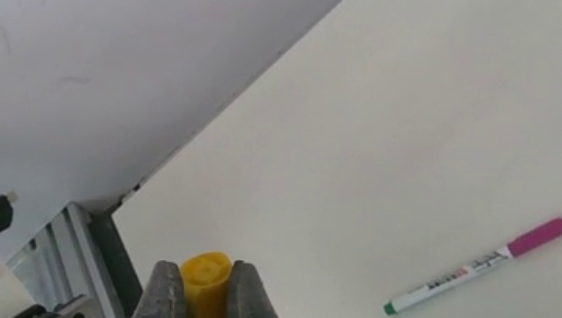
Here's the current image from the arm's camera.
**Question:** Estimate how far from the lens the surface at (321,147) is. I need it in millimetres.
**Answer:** 650 millimetres

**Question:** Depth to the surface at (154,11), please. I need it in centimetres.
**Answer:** 72.8 centimetres

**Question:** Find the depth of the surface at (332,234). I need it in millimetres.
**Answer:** 589 millimetres

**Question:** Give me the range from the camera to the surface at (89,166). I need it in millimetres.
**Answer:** 805 millimetres

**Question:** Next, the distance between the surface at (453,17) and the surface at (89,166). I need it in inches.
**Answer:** 17.5 inches

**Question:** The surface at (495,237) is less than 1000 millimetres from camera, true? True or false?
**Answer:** true

